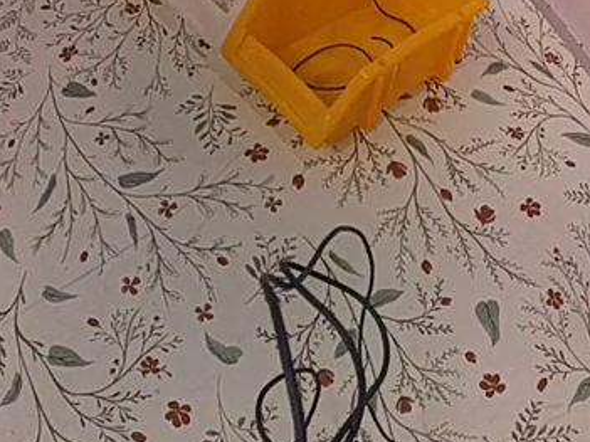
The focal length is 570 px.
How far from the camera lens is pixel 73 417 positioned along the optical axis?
0.330m

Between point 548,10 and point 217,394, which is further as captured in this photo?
point 548,10

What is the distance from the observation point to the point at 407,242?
0.395 metres

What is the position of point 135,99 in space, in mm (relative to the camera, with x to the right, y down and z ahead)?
(-130, -98, 449)

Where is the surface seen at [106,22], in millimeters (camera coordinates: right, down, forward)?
(-176, -184, 493)

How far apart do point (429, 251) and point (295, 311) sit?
0.104 meters

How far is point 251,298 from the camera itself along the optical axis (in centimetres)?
37.3

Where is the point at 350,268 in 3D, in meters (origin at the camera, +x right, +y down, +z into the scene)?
(0.037, 0.032, 0.385)

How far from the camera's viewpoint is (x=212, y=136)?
432mm

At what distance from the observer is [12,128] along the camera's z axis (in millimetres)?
434

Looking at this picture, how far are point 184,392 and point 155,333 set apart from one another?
0.143 feet

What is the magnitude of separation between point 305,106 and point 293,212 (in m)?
0.075

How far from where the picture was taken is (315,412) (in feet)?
1.113

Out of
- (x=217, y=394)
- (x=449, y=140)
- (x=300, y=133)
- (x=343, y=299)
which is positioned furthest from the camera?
(x=449, y=140)

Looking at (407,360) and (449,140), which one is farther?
(449,140)

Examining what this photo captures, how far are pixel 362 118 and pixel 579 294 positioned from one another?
8.14 inches

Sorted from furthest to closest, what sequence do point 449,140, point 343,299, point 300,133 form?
1. point 449,140
2. point 300,133
3. point 343,299

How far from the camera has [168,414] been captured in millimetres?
335

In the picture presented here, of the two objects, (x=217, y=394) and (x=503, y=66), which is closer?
(x=217, y=394)

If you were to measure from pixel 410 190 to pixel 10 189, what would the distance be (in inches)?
12.00

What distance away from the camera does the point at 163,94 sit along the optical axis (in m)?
0.452

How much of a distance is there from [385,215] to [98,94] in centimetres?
25.4

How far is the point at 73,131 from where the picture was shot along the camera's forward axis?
0.432 meters
